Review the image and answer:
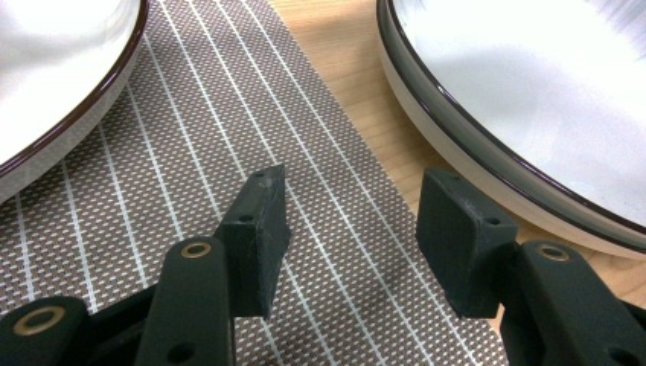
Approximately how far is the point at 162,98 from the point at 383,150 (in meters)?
0.09

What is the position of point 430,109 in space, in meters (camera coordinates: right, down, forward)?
(0.034, -0.024, 0.105)

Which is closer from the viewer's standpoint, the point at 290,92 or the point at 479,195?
the point at 479,195

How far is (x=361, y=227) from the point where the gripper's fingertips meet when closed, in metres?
0.009

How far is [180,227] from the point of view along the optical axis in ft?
0.34

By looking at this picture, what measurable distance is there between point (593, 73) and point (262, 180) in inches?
7.81

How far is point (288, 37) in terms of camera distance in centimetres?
16.0

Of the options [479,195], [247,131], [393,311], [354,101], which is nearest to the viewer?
[479,195]

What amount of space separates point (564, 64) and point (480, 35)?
0.05 metres

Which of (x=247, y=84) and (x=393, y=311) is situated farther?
(x=247, y=84)

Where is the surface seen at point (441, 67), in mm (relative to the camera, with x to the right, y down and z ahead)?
(55, -54, 152)

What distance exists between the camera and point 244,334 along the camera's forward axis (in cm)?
9.1

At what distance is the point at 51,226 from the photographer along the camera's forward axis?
0.10 meters

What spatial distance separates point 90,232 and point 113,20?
80 millimetres

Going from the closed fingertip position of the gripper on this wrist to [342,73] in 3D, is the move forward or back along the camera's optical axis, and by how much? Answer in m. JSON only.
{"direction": "forward", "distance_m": 0.041}

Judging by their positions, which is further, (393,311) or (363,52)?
(363,52)

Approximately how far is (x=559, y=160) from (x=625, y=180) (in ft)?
0.10

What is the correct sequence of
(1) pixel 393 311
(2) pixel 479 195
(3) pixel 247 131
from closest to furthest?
(2) pixel 479 195, (1) pixel 393 311, (3) pixel 247 131

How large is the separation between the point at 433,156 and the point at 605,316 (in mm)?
95

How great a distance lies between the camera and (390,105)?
0.490 feet

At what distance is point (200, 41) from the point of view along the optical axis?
14.7 cm

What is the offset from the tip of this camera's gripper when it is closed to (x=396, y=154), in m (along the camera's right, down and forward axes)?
(0.021, -0.019, 0.022)

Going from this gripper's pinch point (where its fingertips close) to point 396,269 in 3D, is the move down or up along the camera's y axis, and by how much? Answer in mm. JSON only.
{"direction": "down", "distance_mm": 21}

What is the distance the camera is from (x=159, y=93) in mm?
127

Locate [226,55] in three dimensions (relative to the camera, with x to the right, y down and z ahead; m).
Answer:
(-0.043, -0.056, 0.145)

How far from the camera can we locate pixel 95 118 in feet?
0.29

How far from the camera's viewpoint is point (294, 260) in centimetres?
10.4
